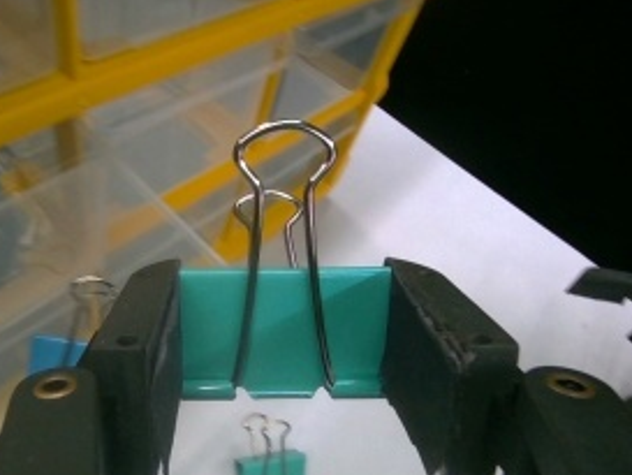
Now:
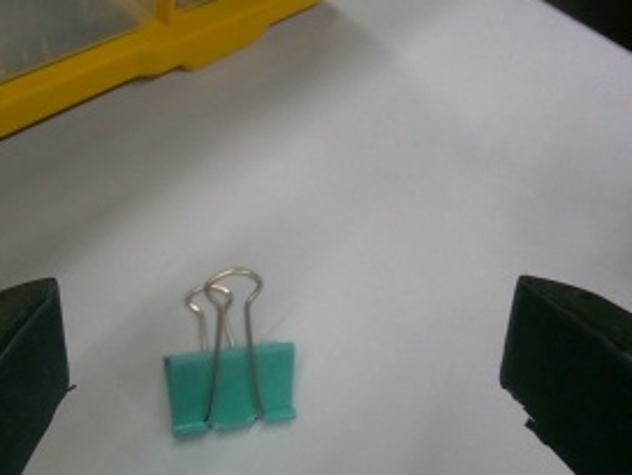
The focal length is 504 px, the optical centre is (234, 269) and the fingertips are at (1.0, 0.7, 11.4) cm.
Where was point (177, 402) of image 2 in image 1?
out of view
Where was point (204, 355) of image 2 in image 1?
[258, 463]
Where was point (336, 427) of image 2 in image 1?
out of view
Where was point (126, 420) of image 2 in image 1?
out of view
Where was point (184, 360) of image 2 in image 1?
[247, 465]
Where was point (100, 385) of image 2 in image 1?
out of view
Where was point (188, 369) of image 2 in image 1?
[250, 470]
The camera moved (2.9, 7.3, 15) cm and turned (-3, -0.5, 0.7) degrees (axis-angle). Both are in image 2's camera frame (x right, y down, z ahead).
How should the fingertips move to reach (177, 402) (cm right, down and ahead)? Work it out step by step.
Same point in image 1: out of view, so can't triangulate
Estimated depth ≈ 16.1 cm
Right of the camera = (x - centre x) * depth / focal length = (177 - 234) * 16.1 / 504 = -1.8 cm
Down from the camera = (y - centre y) * depth / focal length = (402 - 269) * 16.1 / 504 = 4.2 cm
Offset = (right, down, depth) - fingertips = (-1.8, 4.2, 16.1) - (1.0, 0.7, 11.4) = (-2.8, 3.5, 4.7) cm
If I closed now, would that point be between the fingertips? no
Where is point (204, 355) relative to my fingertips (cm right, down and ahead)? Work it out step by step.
Same point in image 1: (258, 463)
Lens distortion: small
Corrected for the turn = (258, 463) rotated by (3, 0.5, -0.7) degrees = (264, 433)
Shift in y = 433 - 355 = 78 px
Pixels from centre = 433 - 269 = 164 px
Depth = (focal length * move down - pixels from centre * move ahead) / shift = (504 * 7.3 - 164 * 15) / 78 = (3679.2 - 2460) / 78 = 1219.2 / 78 = 15.6 cm
Right of the camera = (x - centre x) * depth / focal length = (204 - 234) * 15.6 / 504 = -0.9 cm
Down from the camera = (y - centre y) * depth / focal length = (355 - 269) * 15.6 / 504 = 2.7 cm
Offset = (right, down, depth) - fingertips = (-0.9, 2.7, 15.6) - (1.0, 0.7, 11.4) = (-1.9, 2.0, 4.2) cm
If I closed now, would that point be between the fingertips? no
